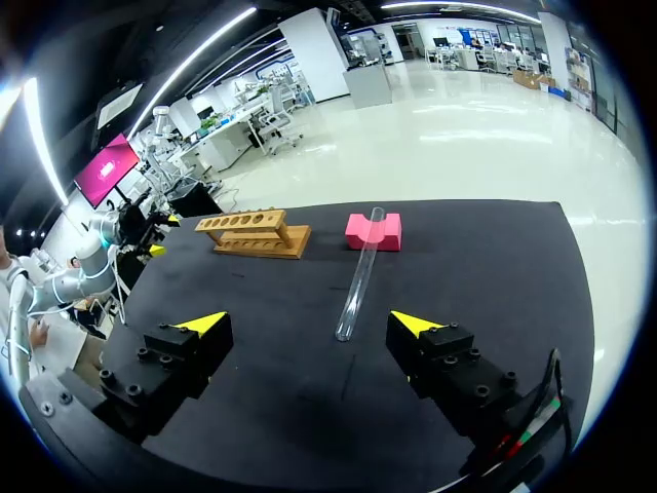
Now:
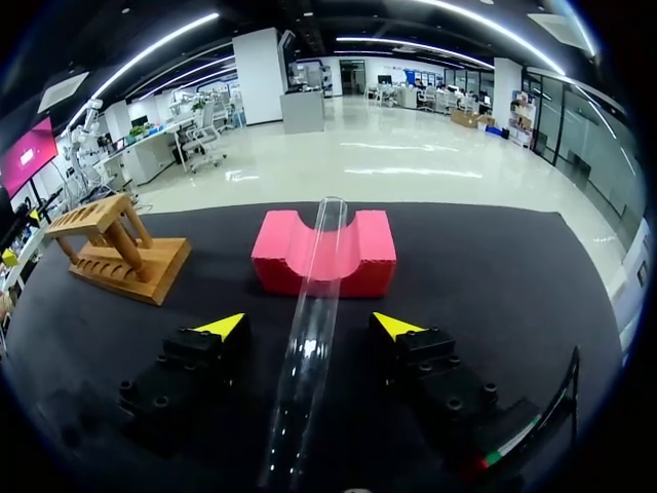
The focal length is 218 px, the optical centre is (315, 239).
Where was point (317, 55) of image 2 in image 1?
[368, 24]
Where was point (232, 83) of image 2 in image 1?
[290, 62]
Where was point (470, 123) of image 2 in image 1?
[532, 84]
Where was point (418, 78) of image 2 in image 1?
[473, 37]
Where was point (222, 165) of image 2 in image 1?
[300, 145]
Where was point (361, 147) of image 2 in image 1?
[430, 116]
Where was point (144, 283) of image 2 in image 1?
[289, 249]
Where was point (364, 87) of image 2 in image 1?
[424, 51]
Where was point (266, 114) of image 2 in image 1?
[333, 90]
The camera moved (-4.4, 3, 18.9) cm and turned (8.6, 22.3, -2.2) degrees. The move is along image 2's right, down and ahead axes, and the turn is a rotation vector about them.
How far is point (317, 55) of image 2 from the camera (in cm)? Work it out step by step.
In image 1: (368, 24)
Lens distortion: too large to triangulate
Estimated depth ≈ 440.2 cm
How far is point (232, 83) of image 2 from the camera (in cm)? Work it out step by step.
In image 1: (290, 62)
Lens distortion: too large to triangulate
Estimated depth ≈ 418.2 cm
